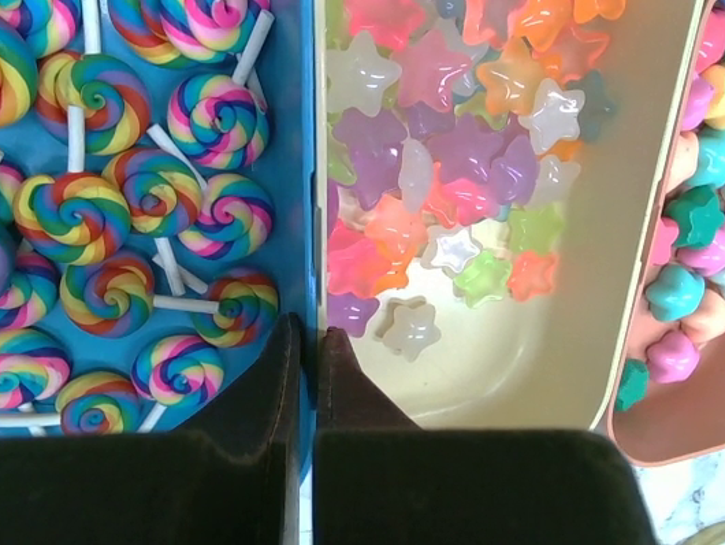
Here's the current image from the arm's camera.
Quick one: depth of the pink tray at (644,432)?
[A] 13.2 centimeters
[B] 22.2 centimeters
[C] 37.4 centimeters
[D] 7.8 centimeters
[B] 22.2 centimeters
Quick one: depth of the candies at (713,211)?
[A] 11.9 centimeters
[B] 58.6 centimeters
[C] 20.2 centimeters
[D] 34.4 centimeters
[C] 20.2 centimeters
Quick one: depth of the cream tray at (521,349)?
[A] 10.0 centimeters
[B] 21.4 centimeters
[B] 21.4 centimeters
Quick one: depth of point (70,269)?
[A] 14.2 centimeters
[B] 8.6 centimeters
[A] 14.2 centimeters
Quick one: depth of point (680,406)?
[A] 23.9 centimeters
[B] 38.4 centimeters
[A] 23.9 centimeters
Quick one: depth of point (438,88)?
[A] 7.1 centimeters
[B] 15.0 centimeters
[B] 15.0 centimeters
